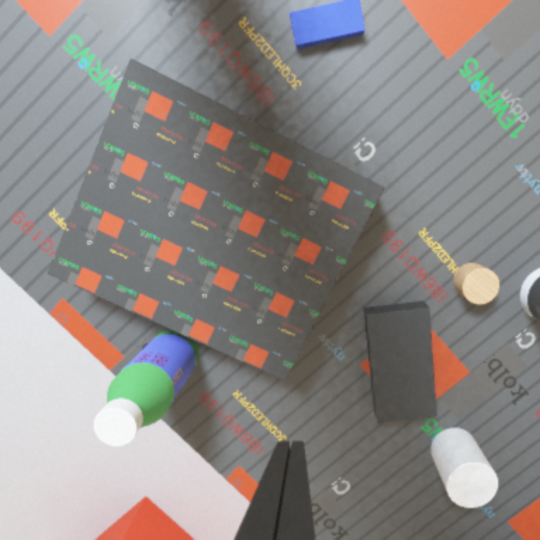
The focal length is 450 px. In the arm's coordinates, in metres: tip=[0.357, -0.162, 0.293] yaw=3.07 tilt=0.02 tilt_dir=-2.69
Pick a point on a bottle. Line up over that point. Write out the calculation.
Bottle: pixel (146, 387)
Going straight down, the gripper lands at: (306, 270)
Gap right in the image ≈ -0.126 m
Gap up in the image ≈ -0.080 m
Image right, in the arm's axes = (cos(yaw), sin(yaw)) = (cos(3.07), sin(3.07)) = (-0.997, 0.072)
Image up, in the arm's axes = (-sin(yaw), cos(yaw)) = (-0.072, -0.997)
Move = gap right · image right + gap up · image up = -0.126 · (-0.997, 0.072) + (-0.080) · (-0.072, -0.997) = (0.131, 0.071) m
New position = tip + move = (0.357, -0.162) + (0.131, 0.071) = (0.488, -0.091) m
Distance to move = √(0.131² + 0.071²) = 0.149 m
Lined up already (within 0.02 m)? 0.149 ≥ 0.02, so no
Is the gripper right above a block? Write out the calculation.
Block: pixel (326, 23)
Going straight down, the gripper lands at: (306, 270)
Gap right in the image ≈ 0.022 m
Gap up in the image ≈ 0.208 m
Image right, in the arm's axes = (cos(yaw), sin(yaw)) = (cos(3.07), sin(3.07)) = (-0.997, 0.072)
Image up, in the arm's axes = (-sin(yaw), cos(yaw)) = (-0.072, -0.997)
Move = gap right · image right + gap up · image up = 0.022 · (-0.997, 0.072) + 0.208 · (-0.072, -0.997) = (-0.037, -0.206) m
New position = tip + move = (0.357, -0.162) + (-0.037, -0.206) = (0.320, -0.368) m
Distance to move = √((-0.037)² + (-0.206)²) = 0.209 m
Lined up (within 0.02 m)? 0.209 ≥ 0.02, so no
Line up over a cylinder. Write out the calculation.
Cylinder: pixel (476, 283)
Going straight down, the gripper lands at: (306, 270)
Gap right in the image ≈ 0.157 m
Gap up in the image ≈ -0.022 m
Image right, in the arm's axes = (cos(yaw), sin(yaw)) = (cos(3.07), sin(3.07)) = (-0.997, 0.072)
Image up, in the arm's axes = (-sin(yaw), cos(yaw)) = (-0.072, -0.997)
Move = gap right · image right + gap up · image up = 0.157 · (-0.997, 0.072) + (-0.022) · (-0.072, -0.997) = (-0.155, 0.033) m
New position = tip + move = (0.357, -0.162) + (-0.155, 0.033) = (0.202, -0.129) m
Distance to move = √((-0.155)² + 0.033²) = 0.158 m
Lined up already (within 0.02 m)? 0.158 ≥ 0.02, so no
